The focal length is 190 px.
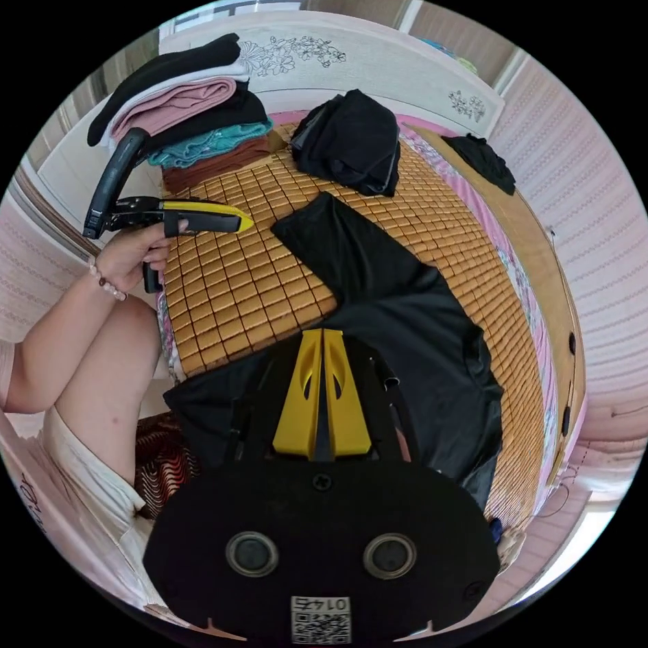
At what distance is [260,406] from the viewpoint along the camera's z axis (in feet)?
0.23

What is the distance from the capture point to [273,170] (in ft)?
1.37

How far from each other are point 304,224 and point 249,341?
264 millimetres

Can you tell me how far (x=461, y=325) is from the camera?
38.1 cm

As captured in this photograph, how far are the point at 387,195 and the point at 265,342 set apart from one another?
489 mm

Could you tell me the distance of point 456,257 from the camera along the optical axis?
1.426 feet

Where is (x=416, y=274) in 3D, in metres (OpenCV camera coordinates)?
(0.206, -0.111, 0.390)

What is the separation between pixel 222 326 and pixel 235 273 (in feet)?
0.34

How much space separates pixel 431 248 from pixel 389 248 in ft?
0.44

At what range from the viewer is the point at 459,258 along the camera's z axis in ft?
1.43

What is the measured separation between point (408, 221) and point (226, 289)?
0.46 m

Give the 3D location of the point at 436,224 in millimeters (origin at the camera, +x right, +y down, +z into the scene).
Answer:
(325, -289, 456)

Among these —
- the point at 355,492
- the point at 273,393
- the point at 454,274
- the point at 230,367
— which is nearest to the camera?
the point at 355,492

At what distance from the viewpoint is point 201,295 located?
0.32 meters

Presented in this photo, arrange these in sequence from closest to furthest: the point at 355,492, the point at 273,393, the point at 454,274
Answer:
the point at 355,492 → the point at 273,393 → the point at 454,274

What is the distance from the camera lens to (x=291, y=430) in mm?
62

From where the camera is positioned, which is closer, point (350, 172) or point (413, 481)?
point (413, 481)

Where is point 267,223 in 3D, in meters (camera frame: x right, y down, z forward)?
(-0.121, -0.218, 0.371)

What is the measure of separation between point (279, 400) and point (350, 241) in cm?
37.8

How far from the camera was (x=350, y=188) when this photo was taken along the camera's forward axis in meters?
0.43

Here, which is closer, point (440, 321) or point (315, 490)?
point (315, 490)

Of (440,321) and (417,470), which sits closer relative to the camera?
(417,470)

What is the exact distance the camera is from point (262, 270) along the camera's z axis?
0.34 metres
